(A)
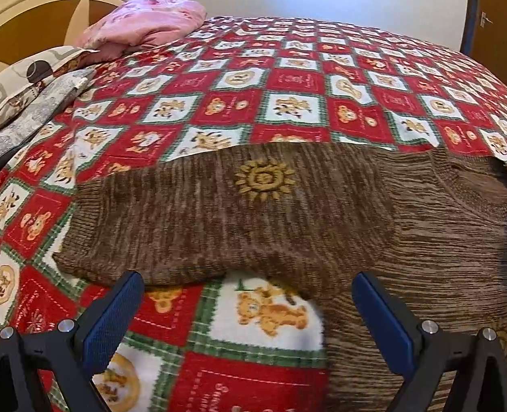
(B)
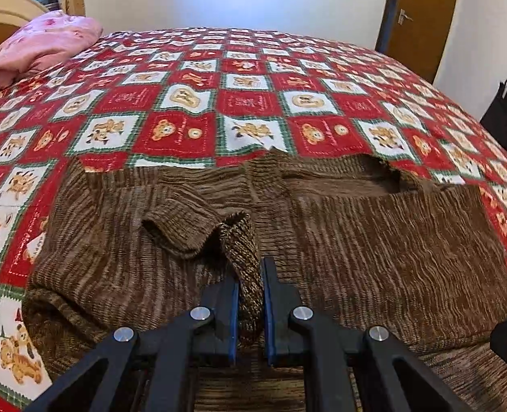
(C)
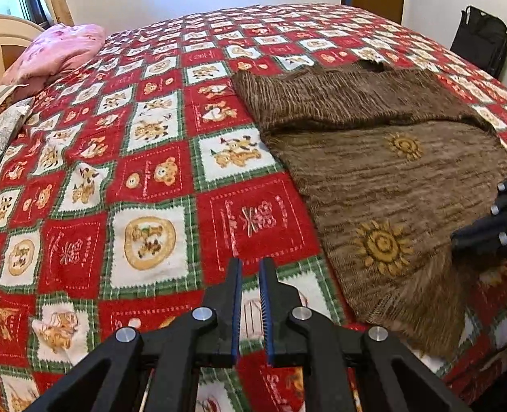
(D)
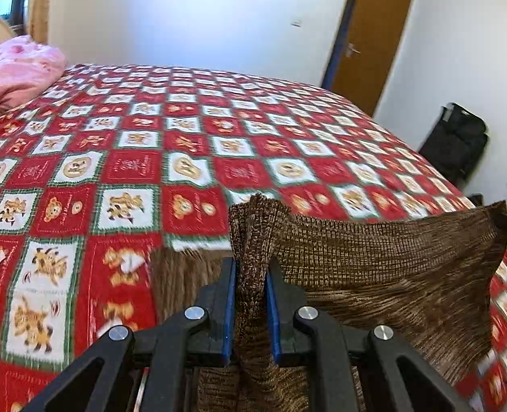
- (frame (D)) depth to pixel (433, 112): 194.3cm.
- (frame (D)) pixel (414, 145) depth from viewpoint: 224.9cm.
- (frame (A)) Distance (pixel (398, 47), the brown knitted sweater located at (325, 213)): 85.3cm.
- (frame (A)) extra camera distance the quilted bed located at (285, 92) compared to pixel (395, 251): 18.4cm.
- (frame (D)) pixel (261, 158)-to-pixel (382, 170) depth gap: 9.9cm.
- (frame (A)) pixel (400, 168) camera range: 24.0cm.
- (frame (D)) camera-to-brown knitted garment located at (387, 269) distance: 15.8cm.
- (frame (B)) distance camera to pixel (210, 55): 53.5cm.
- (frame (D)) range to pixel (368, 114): 264.8cm.
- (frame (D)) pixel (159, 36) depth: 154.1cm.
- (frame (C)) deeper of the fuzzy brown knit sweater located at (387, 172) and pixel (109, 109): Pixel (109, 109).
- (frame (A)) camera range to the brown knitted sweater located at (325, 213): 20.6cm.
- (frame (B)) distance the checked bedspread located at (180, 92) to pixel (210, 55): 26.1cm.
